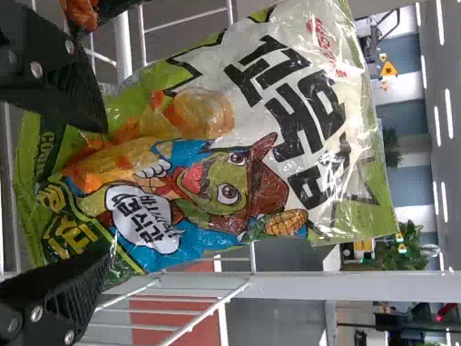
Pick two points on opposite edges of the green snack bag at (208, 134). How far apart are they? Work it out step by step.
Real size ≈ 22.8 cm
Edge pixels: (16, 169), (373, 105)
Size in pixels = √((373 - 16)² + (169 - 105)²) = 363 px
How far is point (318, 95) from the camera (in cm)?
21.7
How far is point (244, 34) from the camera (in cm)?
22.7
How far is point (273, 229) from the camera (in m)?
0.219
